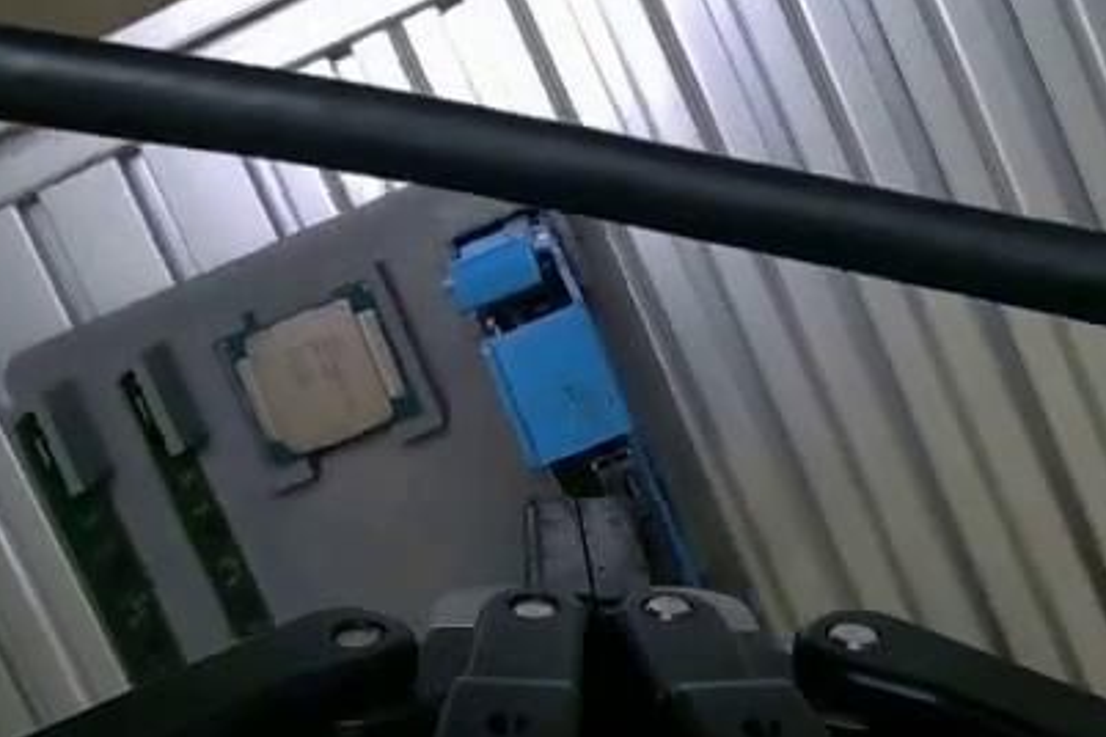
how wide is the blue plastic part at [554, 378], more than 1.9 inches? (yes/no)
No
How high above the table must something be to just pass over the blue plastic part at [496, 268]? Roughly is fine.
7 inches
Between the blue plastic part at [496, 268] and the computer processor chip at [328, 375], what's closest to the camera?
The blue plastic part
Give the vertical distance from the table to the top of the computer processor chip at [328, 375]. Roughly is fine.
1 inch
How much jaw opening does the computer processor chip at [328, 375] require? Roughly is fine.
2 inches
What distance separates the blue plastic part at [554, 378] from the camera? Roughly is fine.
8 inches
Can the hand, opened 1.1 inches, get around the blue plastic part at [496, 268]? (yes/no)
Yes
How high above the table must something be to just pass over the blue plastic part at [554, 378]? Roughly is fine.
6 inches
